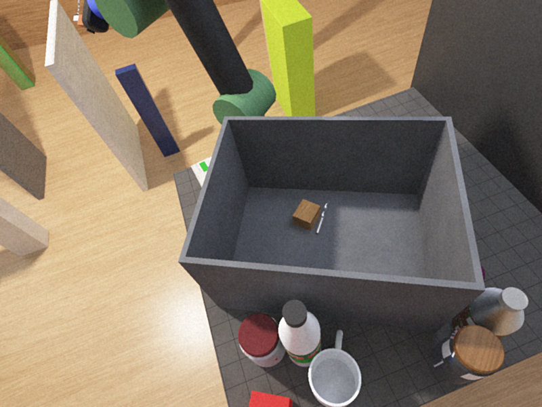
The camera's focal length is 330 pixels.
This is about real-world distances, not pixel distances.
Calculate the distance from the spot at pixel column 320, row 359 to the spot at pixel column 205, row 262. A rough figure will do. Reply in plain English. That's roughly 254 mm.
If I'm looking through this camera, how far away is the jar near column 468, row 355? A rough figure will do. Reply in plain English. The depth is 451 mm.
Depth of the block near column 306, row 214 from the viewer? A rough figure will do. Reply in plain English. About 705 mm from the camera.
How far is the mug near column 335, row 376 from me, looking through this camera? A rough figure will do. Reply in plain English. About 564 mm from the camera.
